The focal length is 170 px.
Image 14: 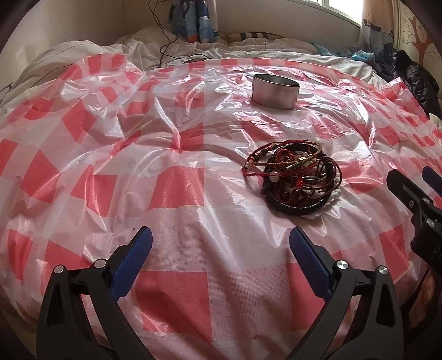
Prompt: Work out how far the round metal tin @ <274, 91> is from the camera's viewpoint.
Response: Roughly 26.9 centimeters.

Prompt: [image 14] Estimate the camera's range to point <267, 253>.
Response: It's 11.1 centimeters away.

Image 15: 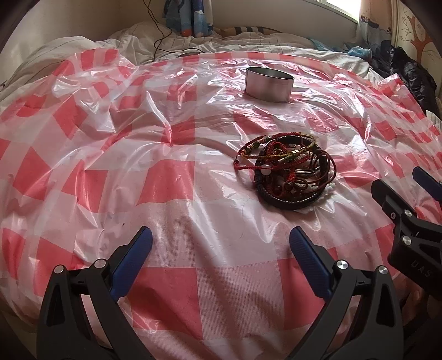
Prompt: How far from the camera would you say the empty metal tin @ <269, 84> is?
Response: Depth: 26.0 centimeters.

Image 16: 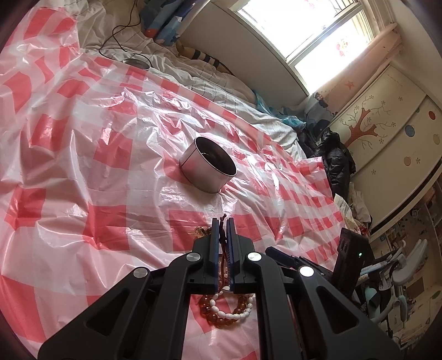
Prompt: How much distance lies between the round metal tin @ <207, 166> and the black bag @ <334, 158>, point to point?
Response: About 101.3 centimeters.

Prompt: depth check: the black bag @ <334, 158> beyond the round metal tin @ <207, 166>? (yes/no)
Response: Yes.

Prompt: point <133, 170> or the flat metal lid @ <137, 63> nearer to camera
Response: Point <133, 170> is closer to the camera.

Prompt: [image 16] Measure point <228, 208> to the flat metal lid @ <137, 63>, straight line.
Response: I get 53.3 centimeters.

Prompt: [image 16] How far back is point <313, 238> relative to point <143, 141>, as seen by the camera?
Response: Estimated 21.1 centimeters.

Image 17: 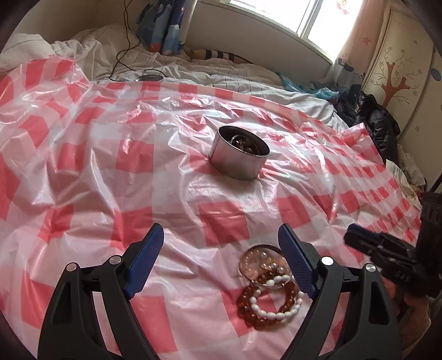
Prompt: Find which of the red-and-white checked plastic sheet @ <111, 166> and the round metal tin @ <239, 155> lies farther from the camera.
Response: I'd go with the round metal tin.

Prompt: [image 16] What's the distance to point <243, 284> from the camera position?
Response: About 6.5 centimeters.

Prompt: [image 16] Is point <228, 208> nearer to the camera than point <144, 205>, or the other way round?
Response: Should be point <144, 205>.

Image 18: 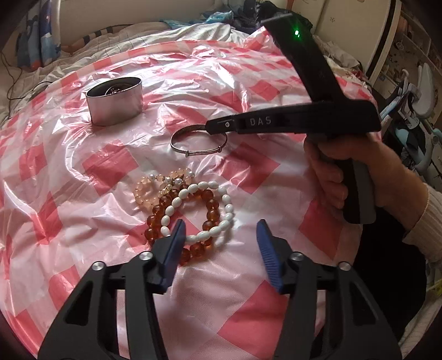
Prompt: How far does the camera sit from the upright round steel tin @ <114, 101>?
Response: Around 18.9 centimeters.

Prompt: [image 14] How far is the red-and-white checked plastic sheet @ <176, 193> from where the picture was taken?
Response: Around 15.2 centimeters.

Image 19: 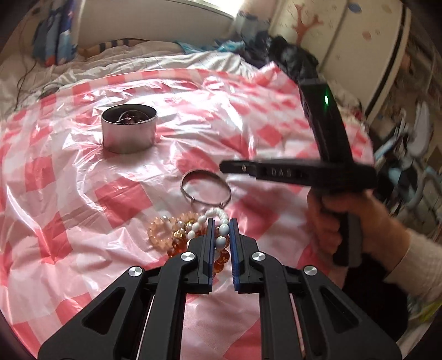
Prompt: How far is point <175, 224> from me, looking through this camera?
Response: Roughly 17.6 centimeters.

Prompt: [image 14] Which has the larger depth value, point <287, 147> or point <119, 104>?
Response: Looks like point <119, 104>.

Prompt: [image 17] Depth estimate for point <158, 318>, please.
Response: The depth is 10.1 centimeters.

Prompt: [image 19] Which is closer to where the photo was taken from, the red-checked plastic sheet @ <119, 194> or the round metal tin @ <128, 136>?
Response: The closer one is the red-checked plastic sheet.

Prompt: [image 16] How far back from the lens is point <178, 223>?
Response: Point <178, 223> sits about 20.9 centimeters away.

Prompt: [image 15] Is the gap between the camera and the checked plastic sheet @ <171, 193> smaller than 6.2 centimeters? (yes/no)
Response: No.

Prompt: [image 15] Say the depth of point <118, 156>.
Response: Looks like 18.5 centimeters.

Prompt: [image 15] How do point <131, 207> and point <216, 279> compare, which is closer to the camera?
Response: Should be point <216, 279>.

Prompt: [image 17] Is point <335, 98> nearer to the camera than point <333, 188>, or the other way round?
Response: Point <333, 188> is the nearer one.

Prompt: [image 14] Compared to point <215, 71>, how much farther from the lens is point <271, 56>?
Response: The gap is 17.7 centimeters.

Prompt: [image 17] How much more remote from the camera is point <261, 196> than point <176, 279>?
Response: 11.1 centimeters behind.

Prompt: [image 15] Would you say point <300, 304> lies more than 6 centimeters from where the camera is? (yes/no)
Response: Yes.

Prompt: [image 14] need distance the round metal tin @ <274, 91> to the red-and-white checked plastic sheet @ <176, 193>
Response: About 25.0 centimeters apart.

